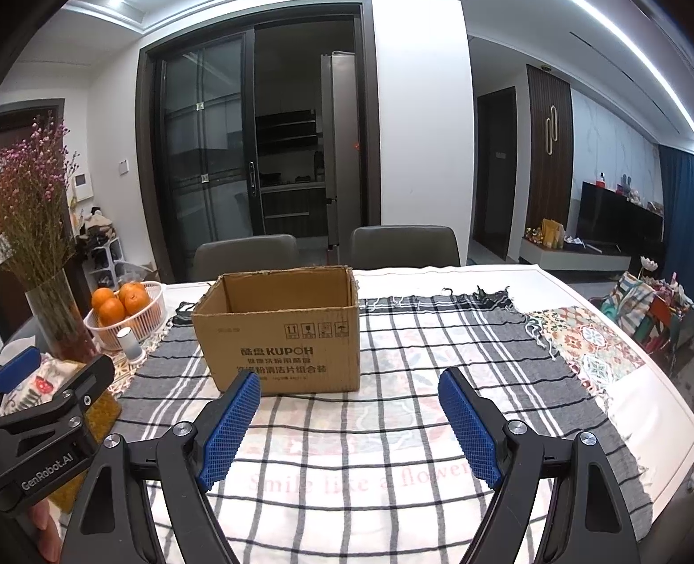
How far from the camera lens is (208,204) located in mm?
1581

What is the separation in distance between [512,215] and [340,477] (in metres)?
3.160

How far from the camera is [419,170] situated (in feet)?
4.812

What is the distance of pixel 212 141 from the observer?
4.606 feet

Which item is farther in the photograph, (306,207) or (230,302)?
(306,207)

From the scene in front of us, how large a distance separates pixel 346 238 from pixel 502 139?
2391 mm

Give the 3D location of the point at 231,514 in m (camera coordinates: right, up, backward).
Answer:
(-0.134, -0.262, -0.207)

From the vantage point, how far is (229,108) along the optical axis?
4.346 ft

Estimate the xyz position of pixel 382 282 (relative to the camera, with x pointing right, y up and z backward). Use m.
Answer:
(0.096, -0.001, -0.749)

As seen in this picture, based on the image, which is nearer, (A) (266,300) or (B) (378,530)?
(B) (378,530)

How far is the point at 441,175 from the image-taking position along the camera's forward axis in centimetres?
147.7

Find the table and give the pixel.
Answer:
[647, 393]

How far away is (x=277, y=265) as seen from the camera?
2.715 feet

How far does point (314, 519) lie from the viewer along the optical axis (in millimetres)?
212

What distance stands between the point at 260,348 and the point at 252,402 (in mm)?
260

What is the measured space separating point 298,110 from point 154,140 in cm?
216.9

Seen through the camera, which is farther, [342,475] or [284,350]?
[284,350]

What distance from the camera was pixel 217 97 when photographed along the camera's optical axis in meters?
1.281
